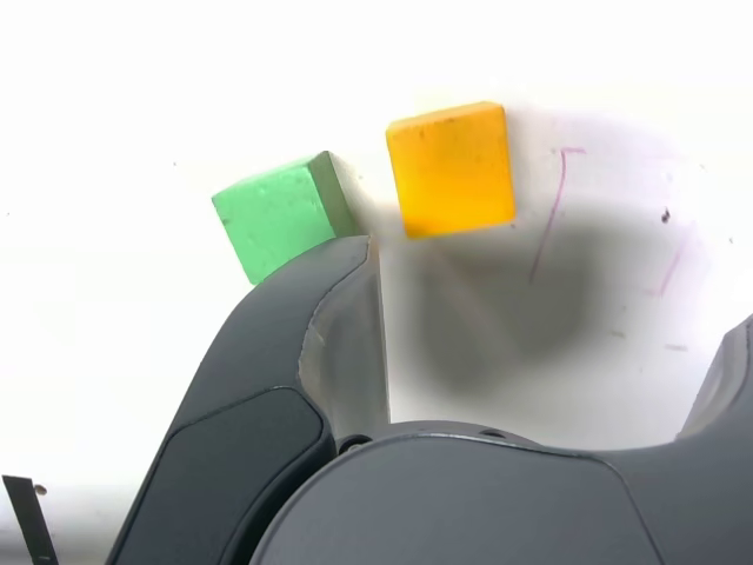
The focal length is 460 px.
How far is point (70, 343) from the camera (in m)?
0.253
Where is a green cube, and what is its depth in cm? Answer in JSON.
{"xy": [279, 211], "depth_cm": 17.0}
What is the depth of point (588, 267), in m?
0.212
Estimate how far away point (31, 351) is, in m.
0.257
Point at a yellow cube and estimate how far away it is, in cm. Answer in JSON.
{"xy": [452, 168], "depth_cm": 15.9}
